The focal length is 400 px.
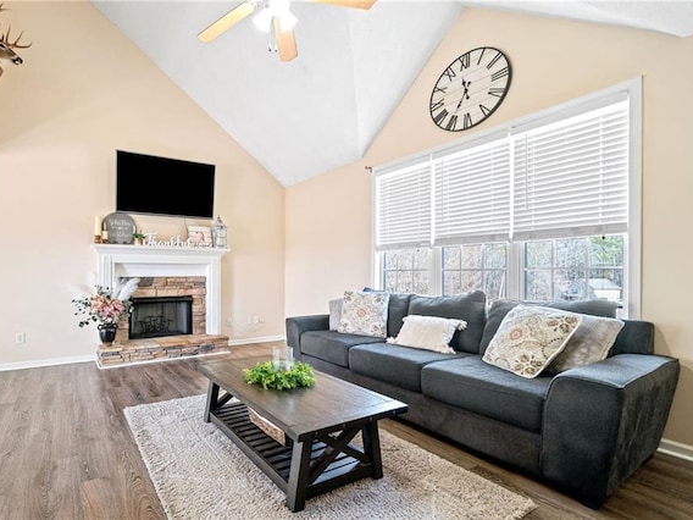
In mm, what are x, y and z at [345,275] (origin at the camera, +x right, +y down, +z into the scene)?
(-9, 202, 5293)

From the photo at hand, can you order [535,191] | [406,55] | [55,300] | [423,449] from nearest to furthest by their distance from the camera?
[423,449] < [535,191] < [406,55] < [55,300]

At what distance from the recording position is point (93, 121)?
503cm

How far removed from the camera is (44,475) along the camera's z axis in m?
2.16

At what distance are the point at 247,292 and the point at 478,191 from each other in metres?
3.97

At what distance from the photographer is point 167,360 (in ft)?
16.1

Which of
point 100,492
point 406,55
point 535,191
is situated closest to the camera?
point 100,492

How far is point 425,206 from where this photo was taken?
4.19 meters

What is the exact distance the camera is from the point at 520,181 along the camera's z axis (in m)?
3.32

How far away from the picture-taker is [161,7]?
14.8ft

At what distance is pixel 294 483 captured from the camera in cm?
183

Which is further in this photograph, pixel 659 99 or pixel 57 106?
pixel 57 106

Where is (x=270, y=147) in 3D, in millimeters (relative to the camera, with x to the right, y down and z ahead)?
(-1121, -1658, 5845)

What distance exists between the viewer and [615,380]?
6.03ft

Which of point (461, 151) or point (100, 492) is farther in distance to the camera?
point (461, 151)

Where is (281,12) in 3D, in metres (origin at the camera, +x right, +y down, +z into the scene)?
(-0.41, -1.56, 2.51)

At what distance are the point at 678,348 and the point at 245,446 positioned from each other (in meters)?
2.66

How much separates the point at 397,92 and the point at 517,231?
2046 mm

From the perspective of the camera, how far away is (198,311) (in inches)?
225

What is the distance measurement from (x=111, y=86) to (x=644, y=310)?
6.17m

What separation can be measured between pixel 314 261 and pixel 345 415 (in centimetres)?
409

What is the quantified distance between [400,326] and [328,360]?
29.4 inches

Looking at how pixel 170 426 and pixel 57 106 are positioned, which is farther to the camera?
pixel 57 106
